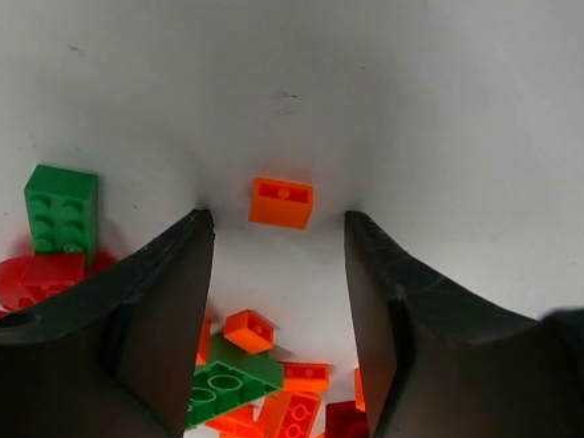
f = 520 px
Tell me the move, in the camera's own directions (left/right, up/down, forward/back), that brings the small orange brick at (282, 203) to where the loose legos at (252, 369) is. Use centimetres.
left: 1.2, down: 6.4 and forward: 5.3
Is the 4 cm opening of the gripper too small for the small orange brick at (282, 203)?
No
